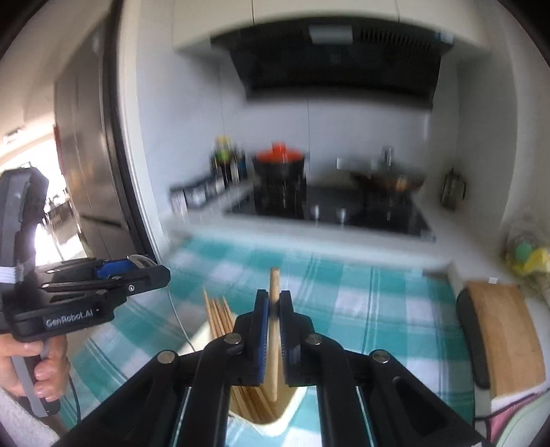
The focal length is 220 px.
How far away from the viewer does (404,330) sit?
36.2cm

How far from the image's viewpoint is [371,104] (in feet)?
2.768

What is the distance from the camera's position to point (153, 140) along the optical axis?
0.689m

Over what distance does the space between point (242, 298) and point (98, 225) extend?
107.2cm

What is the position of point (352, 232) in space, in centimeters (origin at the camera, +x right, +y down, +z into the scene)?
(23.5, 2.5, 63.2)

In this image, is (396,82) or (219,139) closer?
(396,82)

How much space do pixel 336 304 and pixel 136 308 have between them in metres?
0.506

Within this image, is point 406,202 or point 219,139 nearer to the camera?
point 406,202

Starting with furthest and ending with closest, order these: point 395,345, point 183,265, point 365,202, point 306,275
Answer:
point 365,202, point 183,265, point 306,275, point 395,345

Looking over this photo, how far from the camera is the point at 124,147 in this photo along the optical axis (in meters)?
0.593

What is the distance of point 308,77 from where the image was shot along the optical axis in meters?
0.772

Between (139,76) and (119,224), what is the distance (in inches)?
26.08

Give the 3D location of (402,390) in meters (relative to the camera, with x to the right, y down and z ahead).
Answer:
(0.044, 0.055, 0.047)

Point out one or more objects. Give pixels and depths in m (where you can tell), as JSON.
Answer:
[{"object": "single wooden chopstick", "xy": [273, 347]}, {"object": "box", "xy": [276, 421], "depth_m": 0.158}, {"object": "fridge", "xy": [89, 153]}, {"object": "wooden cutting board", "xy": [505, 330]}]

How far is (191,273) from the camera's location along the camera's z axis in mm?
578

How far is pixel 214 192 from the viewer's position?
966 mm

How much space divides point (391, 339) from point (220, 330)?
1.112 feet

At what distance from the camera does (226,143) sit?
1080 mm
